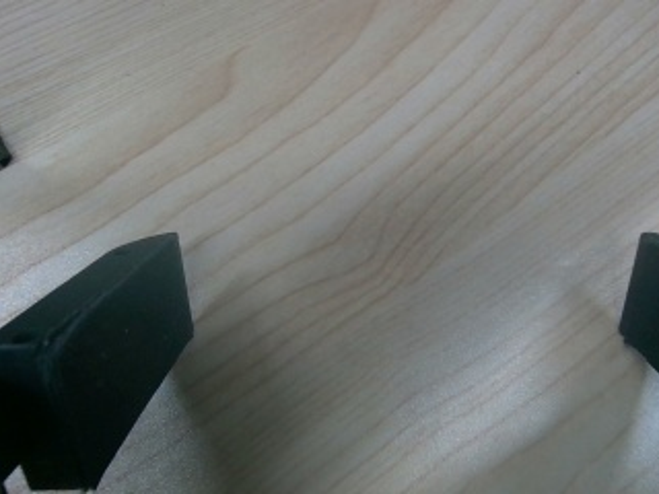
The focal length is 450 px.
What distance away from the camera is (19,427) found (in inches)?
2.30

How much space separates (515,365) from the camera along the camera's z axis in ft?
0.387

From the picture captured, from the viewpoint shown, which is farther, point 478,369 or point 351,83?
point 351,83

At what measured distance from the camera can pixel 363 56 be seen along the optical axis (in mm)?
169

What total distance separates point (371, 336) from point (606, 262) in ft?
0.245

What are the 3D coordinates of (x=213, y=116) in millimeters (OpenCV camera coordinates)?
(-40, -46, 160)

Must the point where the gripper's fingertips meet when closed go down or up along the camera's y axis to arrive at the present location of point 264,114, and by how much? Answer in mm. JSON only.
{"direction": "up", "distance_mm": 54}

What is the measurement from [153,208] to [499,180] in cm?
11.0

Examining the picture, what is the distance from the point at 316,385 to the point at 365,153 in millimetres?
77

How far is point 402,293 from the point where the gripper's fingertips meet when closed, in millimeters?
17

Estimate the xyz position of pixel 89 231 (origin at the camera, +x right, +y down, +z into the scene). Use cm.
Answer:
(-7.2, -0.5, 14.1)

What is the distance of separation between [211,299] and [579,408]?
0.106m

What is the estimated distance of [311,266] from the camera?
13.4 cm

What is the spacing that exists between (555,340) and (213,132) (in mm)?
127

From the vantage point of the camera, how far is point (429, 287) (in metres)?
0.129

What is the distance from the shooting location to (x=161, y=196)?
0.146m

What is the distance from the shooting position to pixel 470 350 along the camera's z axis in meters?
0.121

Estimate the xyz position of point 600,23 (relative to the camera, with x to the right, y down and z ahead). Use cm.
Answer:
(10.9, -9.0, 17.0)

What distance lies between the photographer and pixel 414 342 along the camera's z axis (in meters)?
0.123

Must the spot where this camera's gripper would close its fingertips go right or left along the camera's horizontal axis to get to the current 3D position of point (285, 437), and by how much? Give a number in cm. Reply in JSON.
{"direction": "left", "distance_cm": 3.1}

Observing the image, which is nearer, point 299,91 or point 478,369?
point 478,369

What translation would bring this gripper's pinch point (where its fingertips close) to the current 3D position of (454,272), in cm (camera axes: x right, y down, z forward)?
(1.7, 0.0, 1.8)

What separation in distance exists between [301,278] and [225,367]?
0.105ft

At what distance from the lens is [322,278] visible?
0.132 m
